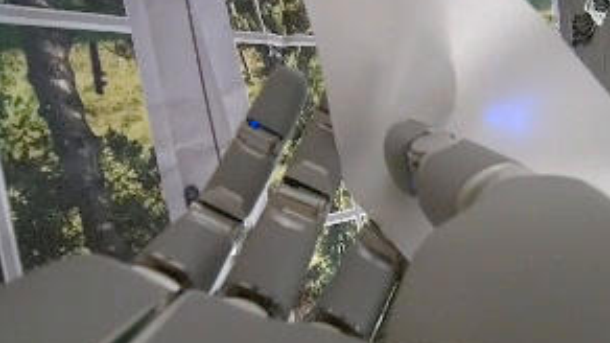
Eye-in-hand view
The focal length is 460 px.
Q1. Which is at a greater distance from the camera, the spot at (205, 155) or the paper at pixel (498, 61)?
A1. the spot at (205, 155)

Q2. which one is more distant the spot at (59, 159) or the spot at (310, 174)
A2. the spot at (59, 159)

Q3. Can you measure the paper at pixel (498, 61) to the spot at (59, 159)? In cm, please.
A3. 38.4 cm

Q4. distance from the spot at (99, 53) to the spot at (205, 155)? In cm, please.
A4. 11.6 cm

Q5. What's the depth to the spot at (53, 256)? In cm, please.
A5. 41.1 cm

